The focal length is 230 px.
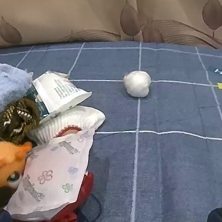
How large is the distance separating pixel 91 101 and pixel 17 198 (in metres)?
0.20

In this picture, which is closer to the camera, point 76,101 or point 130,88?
point 76,101

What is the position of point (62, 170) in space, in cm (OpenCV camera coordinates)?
(-4.0, 4.7, 18.1)

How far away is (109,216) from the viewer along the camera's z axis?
0.655 ft

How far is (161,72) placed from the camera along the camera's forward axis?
1.311ft

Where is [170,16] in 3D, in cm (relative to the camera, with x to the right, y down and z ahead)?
(12.7, -20.9, 46.8)

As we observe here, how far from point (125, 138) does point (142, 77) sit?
101mm

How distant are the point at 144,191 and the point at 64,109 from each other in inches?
5.30

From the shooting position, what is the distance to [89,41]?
1.682 ft

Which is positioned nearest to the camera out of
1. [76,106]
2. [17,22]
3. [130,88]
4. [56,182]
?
[56,182]

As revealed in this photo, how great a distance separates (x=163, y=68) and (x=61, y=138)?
25.4cm

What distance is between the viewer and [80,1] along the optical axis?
1.494ft

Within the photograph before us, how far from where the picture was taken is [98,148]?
270 millimetres

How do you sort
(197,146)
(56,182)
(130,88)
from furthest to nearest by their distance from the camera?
(130,88) → (197,146) → (56,182)

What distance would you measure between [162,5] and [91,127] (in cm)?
32.8

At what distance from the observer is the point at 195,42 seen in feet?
1.63

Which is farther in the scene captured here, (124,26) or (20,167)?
(124,26)

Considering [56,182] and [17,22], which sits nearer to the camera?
[56,182]

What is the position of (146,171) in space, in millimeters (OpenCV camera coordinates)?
(39, 64, 238)

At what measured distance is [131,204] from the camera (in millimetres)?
208

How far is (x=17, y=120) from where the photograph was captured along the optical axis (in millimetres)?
233

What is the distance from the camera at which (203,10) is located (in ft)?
1.46

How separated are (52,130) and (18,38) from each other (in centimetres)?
35.6
